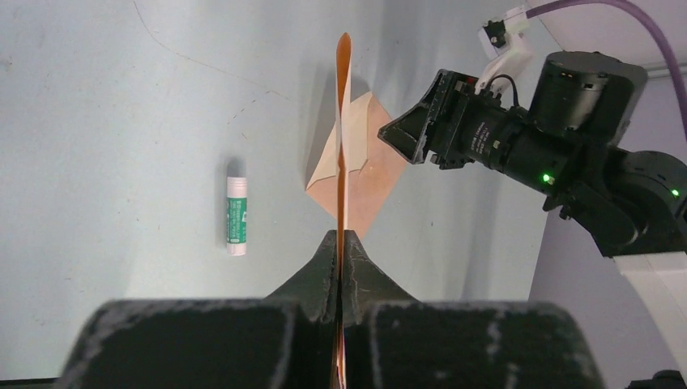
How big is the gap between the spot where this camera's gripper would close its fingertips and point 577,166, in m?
0.243

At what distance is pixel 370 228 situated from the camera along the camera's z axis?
0.490 metres

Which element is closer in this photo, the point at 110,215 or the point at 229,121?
the point at 110,215

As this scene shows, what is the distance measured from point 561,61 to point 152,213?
372 millimetres

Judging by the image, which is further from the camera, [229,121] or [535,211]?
[535,211]

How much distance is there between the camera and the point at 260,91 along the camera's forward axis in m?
0.376

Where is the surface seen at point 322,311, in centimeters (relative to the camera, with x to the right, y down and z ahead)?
(-0.5, 2.3, 6.8)

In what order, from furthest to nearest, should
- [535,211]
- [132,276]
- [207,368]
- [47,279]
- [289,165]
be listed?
[535,211] → [289,165] → [132,276] → [47,279] → [207,368]

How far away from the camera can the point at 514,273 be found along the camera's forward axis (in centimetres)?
75.2

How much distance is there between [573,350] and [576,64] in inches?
11.84

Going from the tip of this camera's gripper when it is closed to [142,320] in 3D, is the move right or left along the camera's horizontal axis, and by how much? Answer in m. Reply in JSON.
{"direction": "left", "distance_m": 0.018}

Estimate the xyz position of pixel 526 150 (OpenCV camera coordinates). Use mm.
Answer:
(162, -40, 311)

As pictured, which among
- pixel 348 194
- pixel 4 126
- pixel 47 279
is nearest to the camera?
pixel 4 126

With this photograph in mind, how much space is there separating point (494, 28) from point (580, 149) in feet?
0.460

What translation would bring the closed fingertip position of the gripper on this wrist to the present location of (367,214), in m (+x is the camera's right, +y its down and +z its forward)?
(0.031, 0.008, 0.336)

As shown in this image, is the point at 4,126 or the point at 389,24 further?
the point at 389,24

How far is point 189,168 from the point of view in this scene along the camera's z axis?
34.0 centimetres

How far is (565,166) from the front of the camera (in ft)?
0.953

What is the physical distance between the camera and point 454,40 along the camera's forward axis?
56.0 centimetres

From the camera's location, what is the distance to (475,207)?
0.638 m

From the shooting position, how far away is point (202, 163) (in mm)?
347

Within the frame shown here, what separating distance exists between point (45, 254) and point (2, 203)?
49 mm

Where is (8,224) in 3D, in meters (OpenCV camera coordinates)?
(-0.260, 0.022, 0.266)

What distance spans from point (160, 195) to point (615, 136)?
393mm

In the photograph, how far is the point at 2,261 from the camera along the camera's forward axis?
0.874 feet

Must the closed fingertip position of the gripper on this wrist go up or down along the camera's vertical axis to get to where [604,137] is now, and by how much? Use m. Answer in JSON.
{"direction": "up", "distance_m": 0.064}

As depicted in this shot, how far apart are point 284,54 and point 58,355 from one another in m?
0.353
